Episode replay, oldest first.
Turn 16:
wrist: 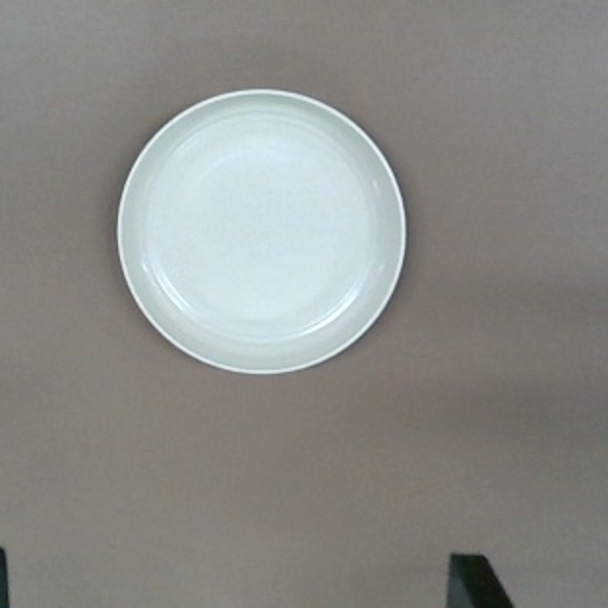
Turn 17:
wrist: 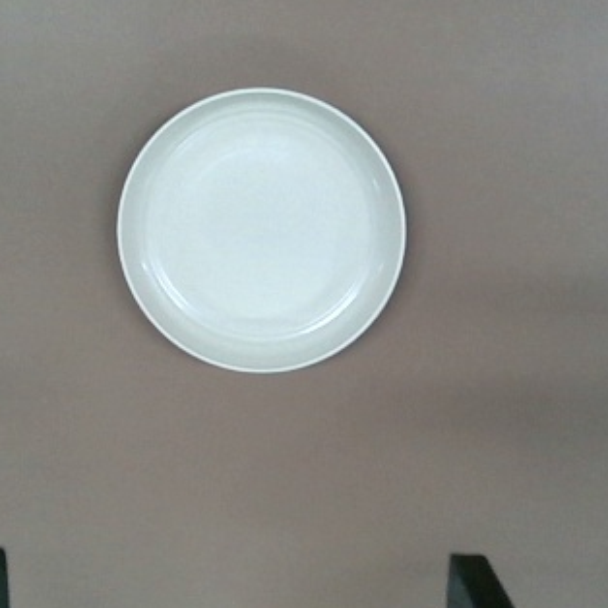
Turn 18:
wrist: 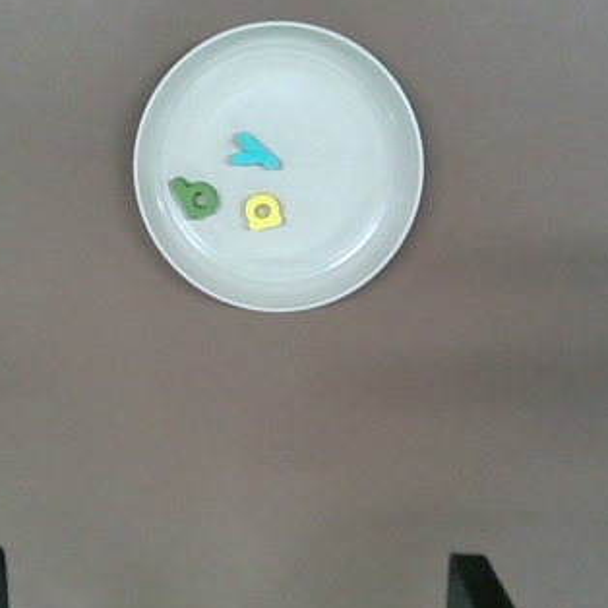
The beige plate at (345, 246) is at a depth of 544 millimetres.
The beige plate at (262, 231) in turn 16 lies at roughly 535 millimetres from the camera.
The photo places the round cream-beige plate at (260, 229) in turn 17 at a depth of 534 millimetres.
